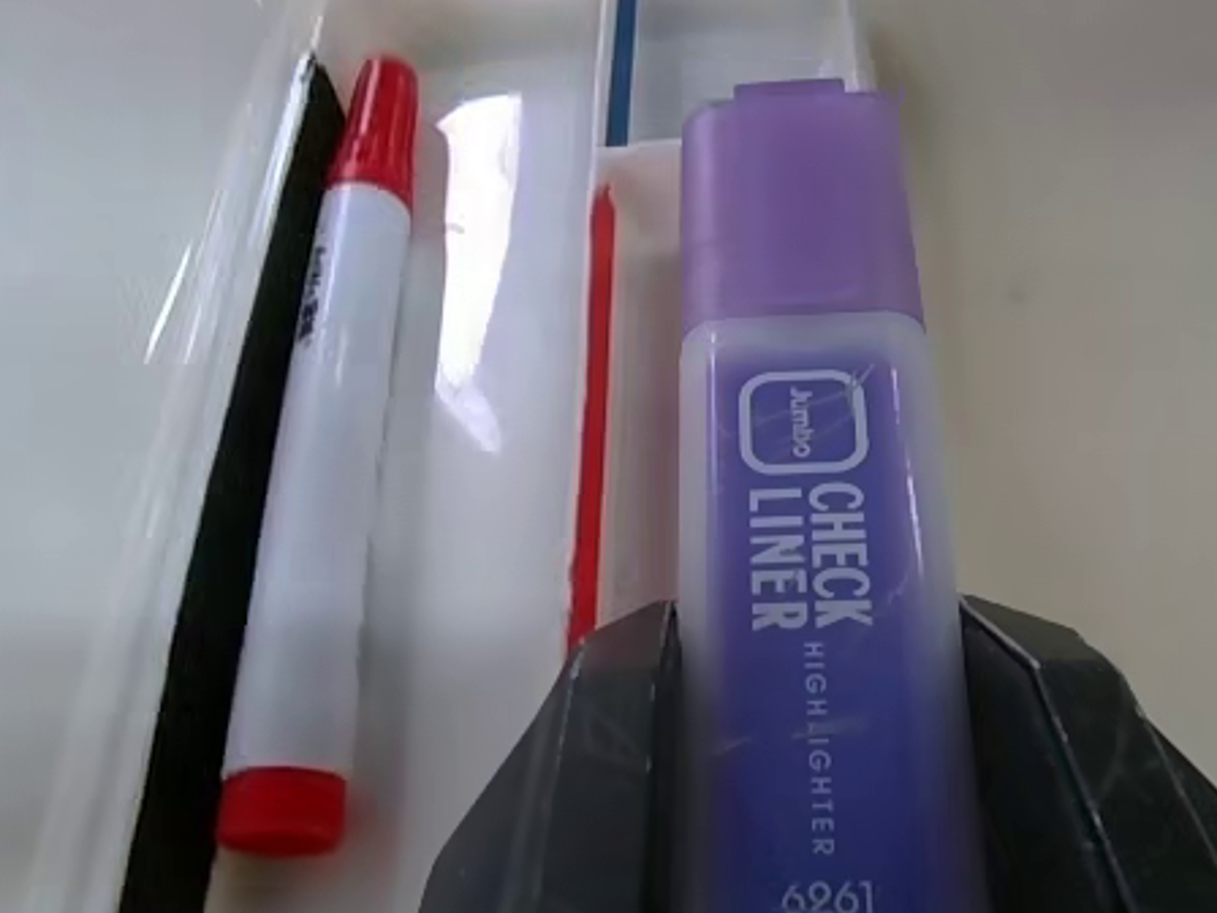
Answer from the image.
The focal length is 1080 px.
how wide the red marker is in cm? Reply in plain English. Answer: Maybe 1.3 centimetres.
